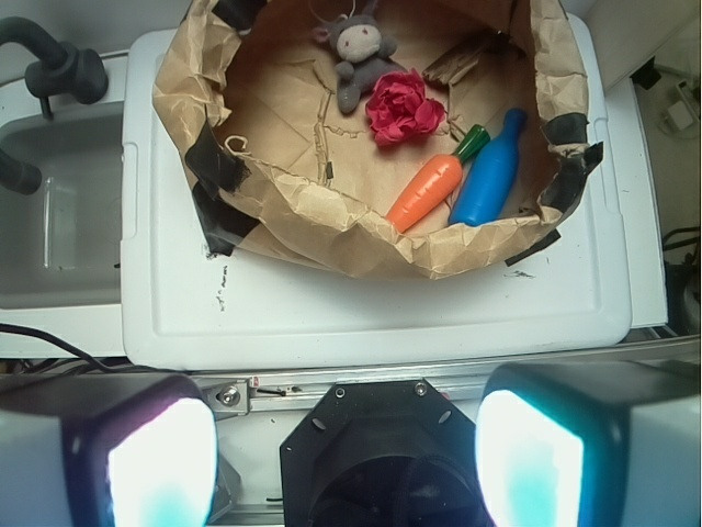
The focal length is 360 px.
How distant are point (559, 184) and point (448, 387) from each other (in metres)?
0.165

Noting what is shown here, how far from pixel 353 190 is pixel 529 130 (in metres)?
0.144

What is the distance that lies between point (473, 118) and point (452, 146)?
0.101 feet

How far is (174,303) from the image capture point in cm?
28.0

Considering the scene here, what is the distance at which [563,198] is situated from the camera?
17.6 cm

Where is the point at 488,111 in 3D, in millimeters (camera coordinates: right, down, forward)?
(130, -131, 295)

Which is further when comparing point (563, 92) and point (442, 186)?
point (442, 186)

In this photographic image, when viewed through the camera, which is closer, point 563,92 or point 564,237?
point 563,92

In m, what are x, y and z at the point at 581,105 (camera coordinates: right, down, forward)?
(0.139, -0.091, 0.191)

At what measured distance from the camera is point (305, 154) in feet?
0.977

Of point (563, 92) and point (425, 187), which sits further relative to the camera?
point (425, 187)

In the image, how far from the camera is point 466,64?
0.294 m

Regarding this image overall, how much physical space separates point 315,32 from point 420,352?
27.4 centimetres

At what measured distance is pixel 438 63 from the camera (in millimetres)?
299

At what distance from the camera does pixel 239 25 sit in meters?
0.219

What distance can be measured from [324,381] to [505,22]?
303 mm

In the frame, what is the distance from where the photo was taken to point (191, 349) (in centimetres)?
27.7

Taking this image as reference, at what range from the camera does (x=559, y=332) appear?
27.1cm

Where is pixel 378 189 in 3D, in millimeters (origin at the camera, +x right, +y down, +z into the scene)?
(37, -64, 295)

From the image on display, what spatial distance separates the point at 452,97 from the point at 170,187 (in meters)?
0.245

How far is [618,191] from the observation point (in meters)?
0.276
